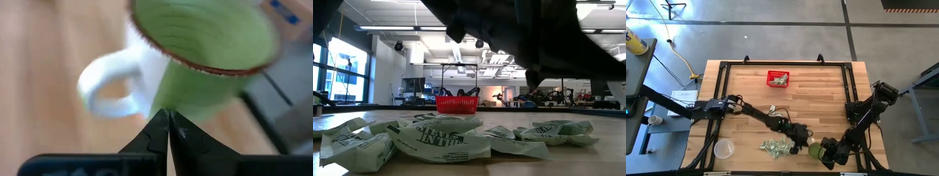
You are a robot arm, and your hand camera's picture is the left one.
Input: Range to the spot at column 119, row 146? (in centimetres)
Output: 14.9cm
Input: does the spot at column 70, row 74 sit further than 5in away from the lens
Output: yes
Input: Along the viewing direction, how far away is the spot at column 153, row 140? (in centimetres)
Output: 6.8cm
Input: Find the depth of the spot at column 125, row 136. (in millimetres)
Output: 155mm
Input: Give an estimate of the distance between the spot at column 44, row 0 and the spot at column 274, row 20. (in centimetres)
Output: 254.9cm
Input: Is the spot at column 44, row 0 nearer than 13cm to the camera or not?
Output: no
